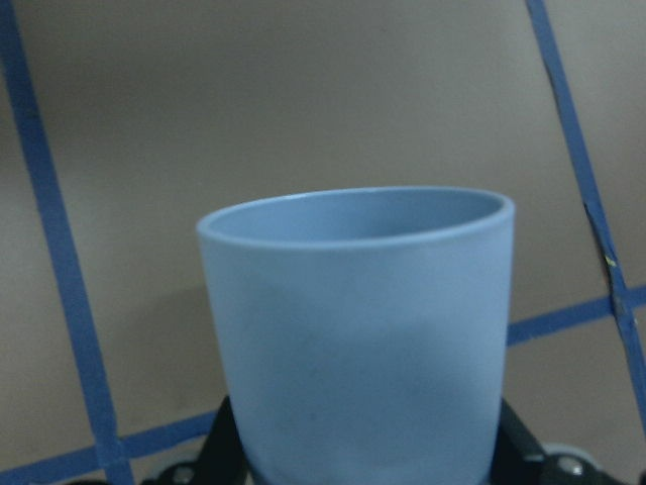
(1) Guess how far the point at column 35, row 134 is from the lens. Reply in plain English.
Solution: Depth: 19.5 cm.
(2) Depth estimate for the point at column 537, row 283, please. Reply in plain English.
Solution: Approximately 22.6 cm.
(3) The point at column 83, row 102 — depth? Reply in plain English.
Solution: Depth: 19.9 cm.
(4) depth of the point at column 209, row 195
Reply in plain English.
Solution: 20.5 cm, roughly.
